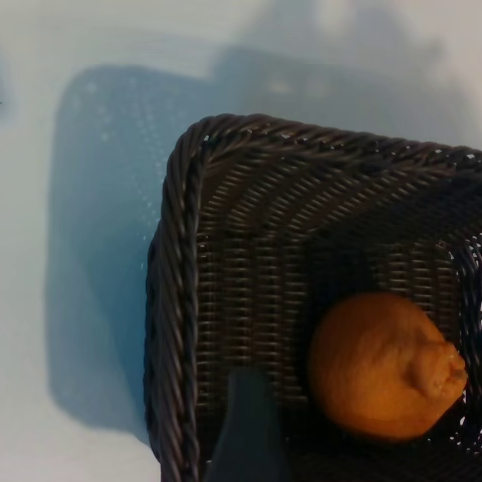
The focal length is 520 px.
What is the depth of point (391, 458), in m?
0.31
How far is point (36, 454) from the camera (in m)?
0.26
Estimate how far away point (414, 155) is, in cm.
25.8
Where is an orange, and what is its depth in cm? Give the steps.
Pixel: (385, 367)
Opposite edges: (329, 419), (430, 319)
Size in pixels = √((430 − 329)² + (419 − 319)²) = 142 px
Real size ≈ 8.0 cm
Depth = focal length × real size ÷ size in pixels = 520 × 8.0 ÷ 142 = 29.3 cm
